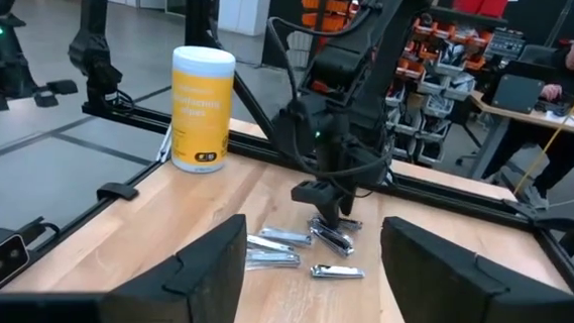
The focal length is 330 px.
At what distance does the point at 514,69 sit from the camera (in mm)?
1878

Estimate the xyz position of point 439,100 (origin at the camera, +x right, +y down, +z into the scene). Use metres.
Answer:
(0.950, -0.380, 2.060)

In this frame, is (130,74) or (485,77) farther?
(130,74)

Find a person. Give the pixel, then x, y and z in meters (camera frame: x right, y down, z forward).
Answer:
(571, 70), at (1.714, -0.549, 2.001)

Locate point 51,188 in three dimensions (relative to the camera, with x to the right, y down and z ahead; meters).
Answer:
(-1.302, 0.148, 1.756)

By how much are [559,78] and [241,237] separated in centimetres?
260.7

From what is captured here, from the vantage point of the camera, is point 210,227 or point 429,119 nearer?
point 210,227

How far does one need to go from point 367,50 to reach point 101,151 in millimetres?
2212

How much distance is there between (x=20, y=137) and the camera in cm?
214.8

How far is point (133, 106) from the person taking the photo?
77.0cm

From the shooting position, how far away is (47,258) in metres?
0.387

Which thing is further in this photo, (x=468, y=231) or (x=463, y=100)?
(x=463, y=100)

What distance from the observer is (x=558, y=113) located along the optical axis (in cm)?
198.6

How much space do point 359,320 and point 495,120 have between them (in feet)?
7.854

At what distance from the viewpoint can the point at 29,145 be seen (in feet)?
6.832

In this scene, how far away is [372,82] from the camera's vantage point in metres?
0.596

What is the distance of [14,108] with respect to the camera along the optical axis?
251.1cm

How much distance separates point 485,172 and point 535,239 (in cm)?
213.7
